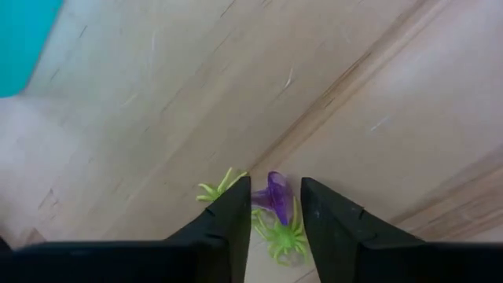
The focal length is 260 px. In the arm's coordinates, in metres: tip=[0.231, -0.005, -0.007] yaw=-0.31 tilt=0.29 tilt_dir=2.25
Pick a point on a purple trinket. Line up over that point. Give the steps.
Purple trinket: pixel (275, 194)
Where the gripper would land: (278, 185)
Error right in the image ≈ -0.001 m
Error up in the image ≈ -0.004 m
Image right, in the arm's axes = (cos(yaw), sin(yaw)) = (cos(-0.31), sin(-0.31)) = (0.952, -0.305)
Image up, in the arm's axes = (-sin(yaw), cos(yaw)) = (0.305, 0.952)
Move = error right · image right + error up · image up = -0.001 · (0.952, -0.305) + (-0.004) · (0.305, 0.952) = (-0.002, -0.004) m
Goal = tip + move = (0.231, -0.005) + (-0.002, -0.004) = (0.229, -0.009) m
Distance to move = √((-0.002)² + (-0.004)²) = 0.004 m
Already lined up (within 0.02 m)? 0.004 < 0.02, so yes
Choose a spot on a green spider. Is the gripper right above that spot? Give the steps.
Green spider: pixel (283, 238)
Where the gripper would land: (278, 185)
Error right in the image ≈ 0.003 m
Error up in the image ≈ -0.028 m
Image right, in the arm's axes = (cos(yaw), sin(yaw)) = (cos(-0.31), sin(-0.31)) = (0.952, -0.305)
Image up, in the arm's axes = (-sin(yaw), cos(yaw)) = (0.305, 0.952)
Move = error right · image right + error up · image up = 0.003 · (0.952, -0.305) + (-0.028) · (0.305, 0.952) = (-0.006, -0.028) m
Goal = tip + move = (0.231, -0.005) + (-0.006, -0.028) = (0.225, -0.033) m
Distance to move = √((-0.006)² + (-0.028)²) = 0.029 m
Lined up (within 0.02 m)? 0.029 ≥ 0.02, so no
